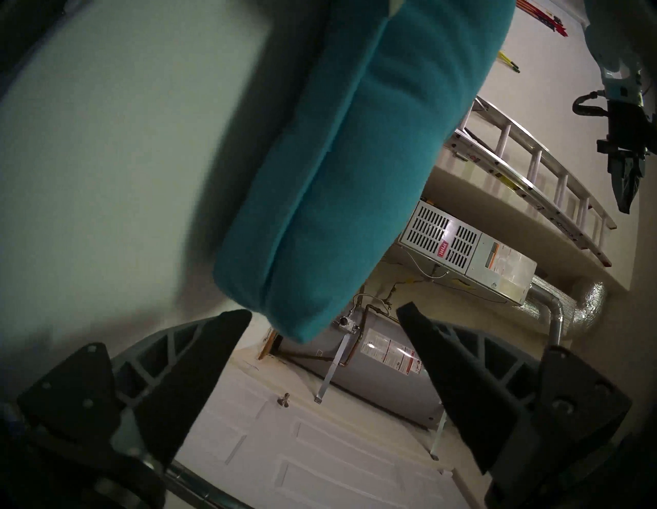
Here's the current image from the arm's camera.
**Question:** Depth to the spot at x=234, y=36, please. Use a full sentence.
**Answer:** The estimated depth of the spot at x=234, y=36 from the camera is 0.08 m.

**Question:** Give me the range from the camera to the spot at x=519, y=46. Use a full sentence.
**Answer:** The distance from the camera to the spot at x=519, y=46 is 1.80 m.

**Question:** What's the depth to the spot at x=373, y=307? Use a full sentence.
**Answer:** Looking through the camera, the spot at x=373, y=307 is about 1.95 m away.

